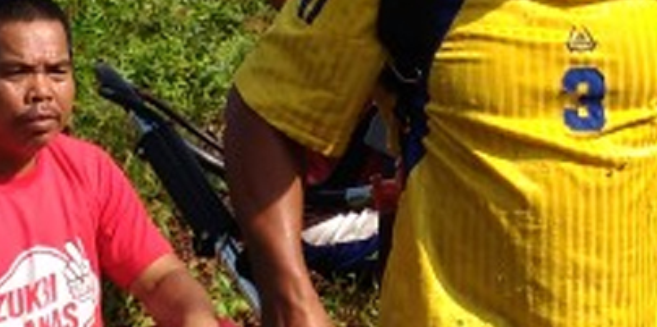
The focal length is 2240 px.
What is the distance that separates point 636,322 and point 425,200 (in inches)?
15.2

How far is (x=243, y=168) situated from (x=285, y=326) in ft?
0.84

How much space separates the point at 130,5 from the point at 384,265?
6760mm

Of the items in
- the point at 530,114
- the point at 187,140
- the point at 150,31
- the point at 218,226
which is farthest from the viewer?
the point at 150,31

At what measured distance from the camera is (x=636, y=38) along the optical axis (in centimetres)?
334

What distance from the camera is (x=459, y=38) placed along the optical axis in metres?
3.30

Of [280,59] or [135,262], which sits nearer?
[280,59]

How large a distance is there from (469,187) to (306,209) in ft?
8.85

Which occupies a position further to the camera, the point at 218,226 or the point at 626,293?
the point at 218,226

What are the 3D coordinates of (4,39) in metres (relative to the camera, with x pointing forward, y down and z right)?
(5.00, -0.27, -0.72)

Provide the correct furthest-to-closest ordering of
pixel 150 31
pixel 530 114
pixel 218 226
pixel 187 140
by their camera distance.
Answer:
pixel 150 31
pixel 187 140
pixel 218 226
pixel 530 114

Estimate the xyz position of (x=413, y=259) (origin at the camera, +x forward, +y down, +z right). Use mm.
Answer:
(3401, 146, 130)

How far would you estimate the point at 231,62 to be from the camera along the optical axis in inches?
346

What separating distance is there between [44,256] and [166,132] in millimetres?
395

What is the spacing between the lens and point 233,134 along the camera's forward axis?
11.4ft

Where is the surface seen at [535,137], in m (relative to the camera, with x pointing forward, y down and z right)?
(3.30, -0.04, 0.31)

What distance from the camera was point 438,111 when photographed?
3.33m

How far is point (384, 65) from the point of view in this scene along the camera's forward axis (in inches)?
133

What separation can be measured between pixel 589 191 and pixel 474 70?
0.26m

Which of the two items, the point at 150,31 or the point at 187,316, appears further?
the point at 150,31

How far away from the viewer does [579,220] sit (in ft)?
11.0

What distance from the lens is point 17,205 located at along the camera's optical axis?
4886 millimetres

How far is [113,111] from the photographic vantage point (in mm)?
7623
